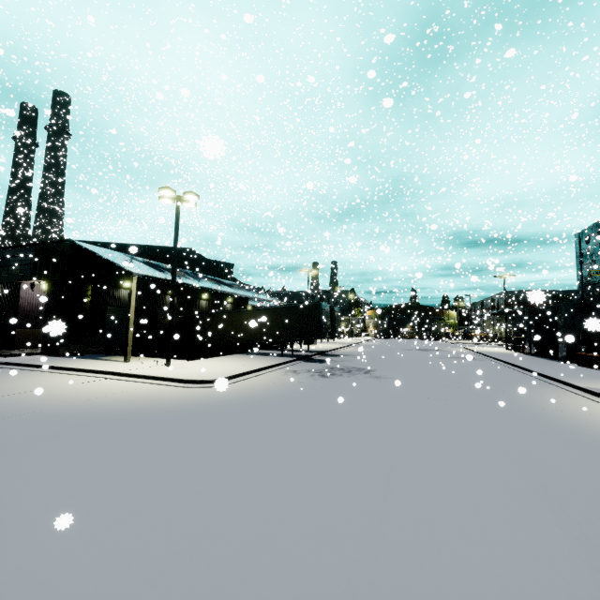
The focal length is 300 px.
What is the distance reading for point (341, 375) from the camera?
55.3ft

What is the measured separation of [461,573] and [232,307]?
1488 inches

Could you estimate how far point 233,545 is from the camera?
3.66 m

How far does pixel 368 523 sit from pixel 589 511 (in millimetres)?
3458

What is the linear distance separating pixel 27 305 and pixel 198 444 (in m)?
24.2

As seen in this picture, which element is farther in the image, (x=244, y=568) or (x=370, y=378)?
(x=370, y=378)

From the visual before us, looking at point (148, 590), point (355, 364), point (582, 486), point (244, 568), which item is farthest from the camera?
point (355, 364)

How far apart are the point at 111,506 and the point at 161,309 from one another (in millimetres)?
26458

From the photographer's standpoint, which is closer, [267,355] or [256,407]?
[256,407]

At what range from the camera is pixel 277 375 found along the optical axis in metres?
16.3

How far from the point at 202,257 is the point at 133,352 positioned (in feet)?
42.2

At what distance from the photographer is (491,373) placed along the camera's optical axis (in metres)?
19.1

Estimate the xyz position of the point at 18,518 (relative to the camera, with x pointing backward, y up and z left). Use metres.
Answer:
(-4.05, -2.96, 3.80)

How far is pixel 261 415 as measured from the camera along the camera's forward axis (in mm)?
8953

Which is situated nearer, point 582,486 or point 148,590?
point 148,590

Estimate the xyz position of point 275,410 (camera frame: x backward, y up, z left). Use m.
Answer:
(-9.60, -3.53, 0.80)

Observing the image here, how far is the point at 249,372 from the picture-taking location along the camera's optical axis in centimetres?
1598

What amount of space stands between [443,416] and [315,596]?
7721 mm

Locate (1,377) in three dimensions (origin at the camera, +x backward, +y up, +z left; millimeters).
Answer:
(-13812, -3561, 13748)

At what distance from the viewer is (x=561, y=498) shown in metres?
4.91

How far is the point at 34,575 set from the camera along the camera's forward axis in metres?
3.17

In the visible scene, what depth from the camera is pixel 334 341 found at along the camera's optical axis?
163 feet

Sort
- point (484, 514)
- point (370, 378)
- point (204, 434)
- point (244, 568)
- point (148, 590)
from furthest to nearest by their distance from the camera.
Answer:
1. point (370, 378)
2. point (204, 434)
3. point (484, 514)
4. point (244, 568)
5. point (148, 590)
